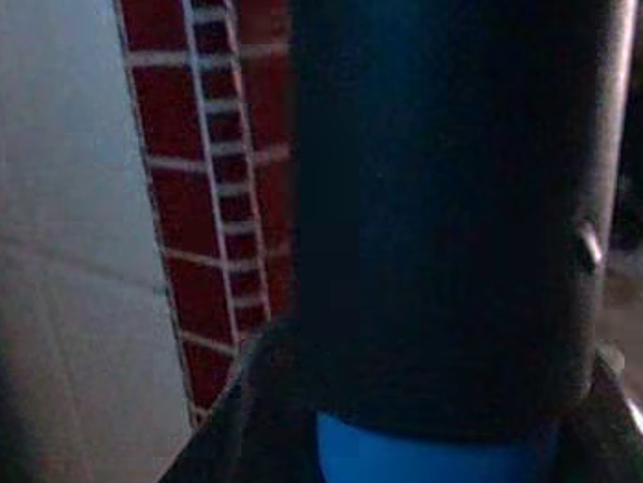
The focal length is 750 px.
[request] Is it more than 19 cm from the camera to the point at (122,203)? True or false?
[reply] True
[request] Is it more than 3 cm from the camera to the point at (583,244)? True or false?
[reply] True
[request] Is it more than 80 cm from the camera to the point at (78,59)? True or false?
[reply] False
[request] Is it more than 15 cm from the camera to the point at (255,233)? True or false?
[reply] True
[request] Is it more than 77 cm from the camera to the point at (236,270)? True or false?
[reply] False
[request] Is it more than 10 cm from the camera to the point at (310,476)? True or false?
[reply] False
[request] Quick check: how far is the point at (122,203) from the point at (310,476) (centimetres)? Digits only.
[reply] 34.5
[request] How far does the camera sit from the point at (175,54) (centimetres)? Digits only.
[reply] 32.1
